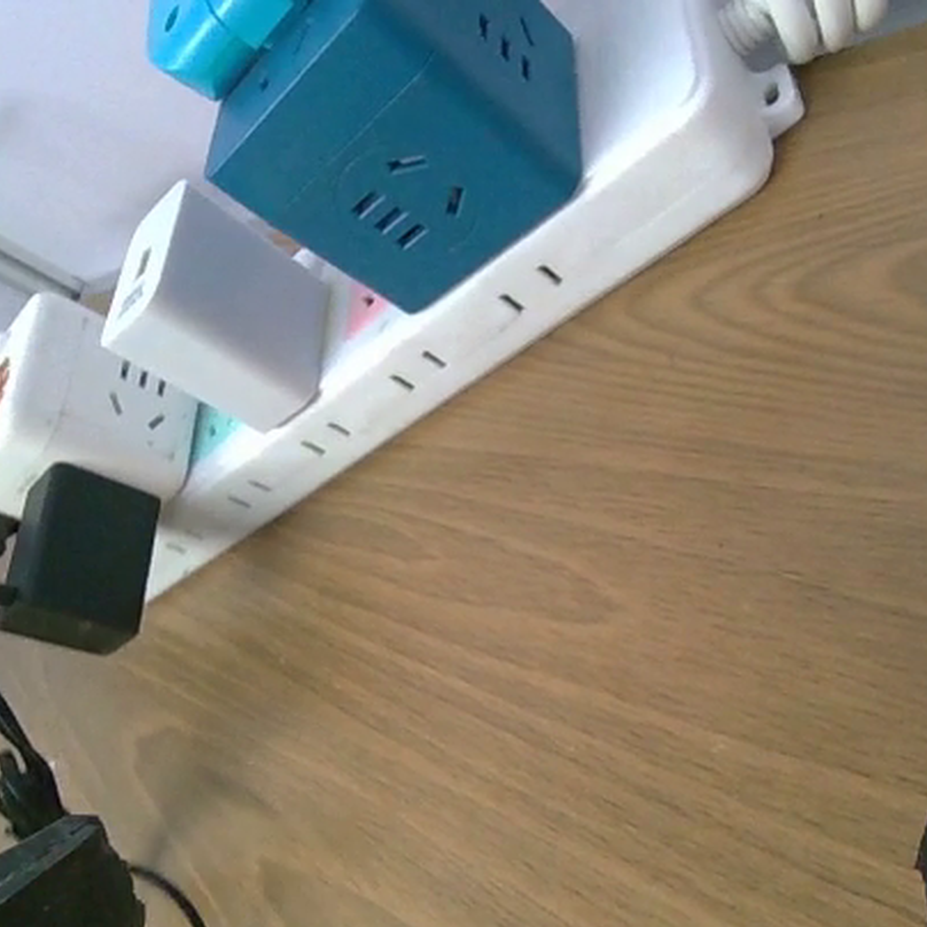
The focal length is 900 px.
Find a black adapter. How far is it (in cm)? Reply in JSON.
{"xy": [86, 544], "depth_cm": 27.4}
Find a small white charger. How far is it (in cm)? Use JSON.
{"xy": [216, 310], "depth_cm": 24.3}
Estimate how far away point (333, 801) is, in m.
0.228
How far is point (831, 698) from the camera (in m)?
0.145
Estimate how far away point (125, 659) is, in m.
0.362
